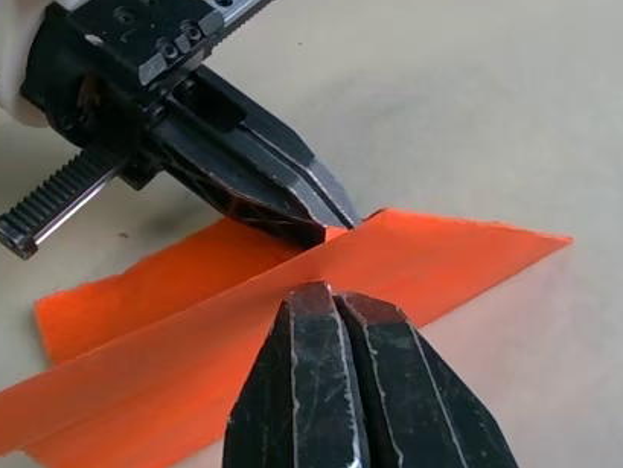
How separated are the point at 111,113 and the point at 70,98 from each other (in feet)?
0.046

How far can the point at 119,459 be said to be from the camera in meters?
0.142

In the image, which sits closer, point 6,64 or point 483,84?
point 6,64

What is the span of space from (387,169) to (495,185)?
3.8 cm

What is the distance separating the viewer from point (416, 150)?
22.6 centimetres

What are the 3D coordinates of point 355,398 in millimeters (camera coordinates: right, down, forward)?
(5, 18, 67)

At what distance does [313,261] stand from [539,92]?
0.164 meters

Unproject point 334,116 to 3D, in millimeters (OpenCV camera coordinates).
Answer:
(9, -48, 245)

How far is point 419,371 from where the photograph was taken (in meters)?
0.071

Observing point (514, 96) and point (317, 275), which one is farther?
point (514, 96)

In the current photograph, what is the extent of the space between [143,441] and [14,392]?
44mm

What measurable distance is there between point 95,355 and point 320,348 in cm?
5.3

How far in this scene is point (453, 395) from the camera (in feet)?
0.226

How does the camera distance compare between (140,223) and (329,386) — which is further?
(140,223)

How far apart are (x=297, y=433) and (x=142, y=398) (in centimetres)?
7.0

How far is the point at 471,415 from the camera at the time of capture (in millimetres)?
67

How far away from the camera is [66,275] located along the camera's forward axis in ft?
0.663

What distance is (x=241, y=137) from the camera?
0.558ft

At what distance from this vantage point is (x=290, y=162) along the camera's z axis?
17.0 cm

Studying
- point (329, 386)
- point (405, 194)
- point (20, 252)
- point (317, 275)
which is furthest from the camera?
point (405, 194)

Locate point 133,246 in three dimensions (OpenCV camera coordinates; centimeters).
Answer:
(-6.2, 0.4, 20.6)

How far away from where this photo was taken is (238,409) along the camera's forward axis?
0.238ft

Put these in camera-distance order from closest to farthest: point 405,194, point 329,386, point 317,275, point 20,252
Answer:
1. point 329,386
2. point 317,275
3. point 20,252
4. point 405,194
